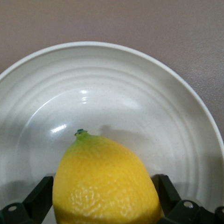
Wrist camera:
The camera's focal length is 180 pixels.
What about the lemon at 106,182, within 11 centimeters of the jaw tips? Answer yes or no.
Yes

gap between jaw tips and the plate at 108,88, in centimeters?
8.2 centimeters

